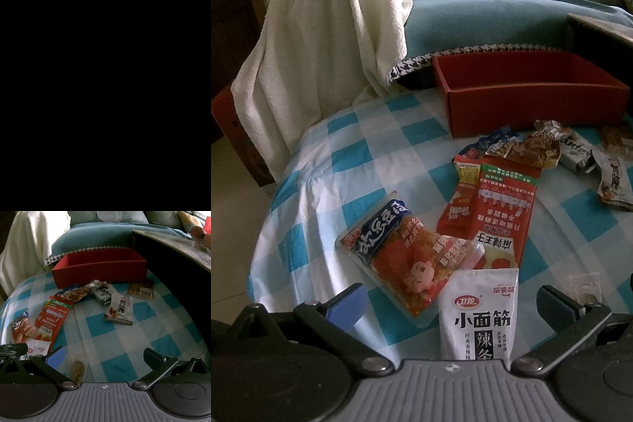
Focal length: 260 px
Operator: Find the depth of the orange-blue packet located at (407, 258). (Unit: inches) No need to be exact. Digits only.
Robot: 9
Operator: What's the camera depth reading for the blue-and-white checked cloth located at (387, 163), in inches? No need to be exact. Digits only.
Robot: 13
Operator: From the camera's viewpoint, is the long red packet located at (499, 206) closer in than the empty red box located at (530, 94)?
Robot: Yes
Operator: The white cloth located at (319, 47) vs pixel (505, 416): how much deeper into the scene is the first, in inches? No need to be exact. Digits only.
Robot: 13
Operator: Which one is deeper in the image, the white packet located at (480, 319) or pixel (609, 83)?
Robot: pixel (609, 83)
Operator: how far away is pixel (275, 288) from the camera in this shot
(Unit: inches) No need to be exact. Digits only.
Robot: 10
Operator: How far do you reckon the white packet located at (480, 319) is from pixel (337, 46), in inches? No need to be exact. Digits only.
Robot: 18
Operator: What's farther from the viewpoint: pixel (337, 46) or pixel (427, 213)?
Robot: pixel (337, 46)
